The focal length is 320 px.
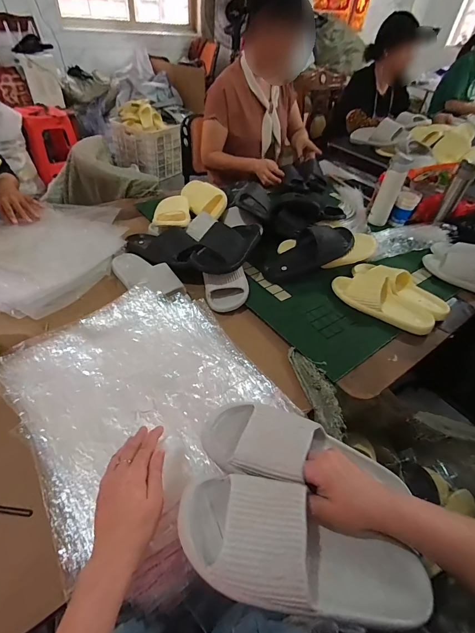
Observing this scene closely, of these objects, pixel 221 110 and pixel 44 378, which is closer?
pixel 44 378

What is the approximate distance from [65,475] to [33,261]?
1.750 feet

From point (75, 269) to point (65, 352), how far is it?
0.27 metres

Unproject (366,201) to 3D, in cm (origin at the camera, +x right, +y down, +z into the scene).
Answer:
(50.9, -45.4, 129.4)

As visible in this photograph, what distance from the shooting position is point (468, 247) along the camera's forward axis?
969 mm

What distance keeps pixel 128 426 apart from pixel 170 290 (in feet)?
1.11

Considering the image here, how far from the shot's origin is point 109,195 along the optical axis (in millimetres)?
1172

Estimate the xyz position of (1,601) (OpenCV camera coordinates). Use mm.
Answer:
(-293, 354, 384)

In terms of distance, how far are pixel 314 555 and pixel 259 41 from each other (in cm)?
167.2

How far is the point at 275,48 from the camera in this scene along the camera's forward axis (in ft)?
4.33

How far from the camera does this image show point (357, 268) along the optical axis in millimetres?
892

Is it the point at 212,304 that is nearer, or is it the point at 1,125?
the point at 212,304

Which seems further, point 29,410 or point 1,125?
point 1,125

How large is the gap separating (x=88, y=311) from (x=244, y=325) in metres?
0.35

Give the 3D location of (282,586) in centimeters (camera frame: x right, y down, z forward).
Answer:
(4.3, 26.5, 30.6)

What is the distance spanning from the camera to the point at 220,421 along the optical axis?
441 millimetres

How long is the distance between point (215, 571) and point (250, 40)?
1705 mm

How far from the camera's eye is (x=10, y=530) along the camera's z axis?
0.42 m

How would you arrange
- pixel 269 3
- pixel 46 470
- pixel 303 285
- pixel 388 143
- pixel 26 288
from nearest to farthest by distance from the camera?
pixel 46 470 → pixel 26 288 → pixel 303 285 → pixel 269 3 → pixel 388 143

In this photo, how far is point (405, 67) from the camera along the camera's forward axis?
5.504ft

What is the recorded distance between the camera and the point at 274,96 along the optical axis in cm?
135.2

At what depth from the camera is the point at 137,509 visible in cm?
34.7

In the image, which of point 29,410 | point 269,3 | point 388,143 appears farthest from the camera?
point 388,143
